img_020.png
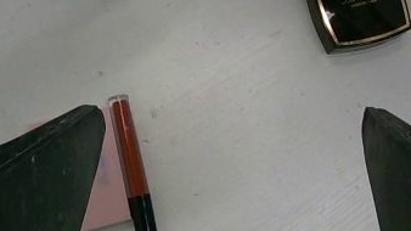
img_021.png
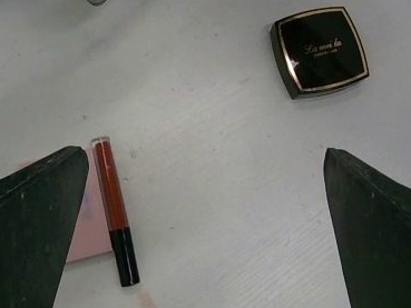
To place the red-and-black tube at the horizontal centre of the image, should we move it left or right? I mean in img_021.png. Right
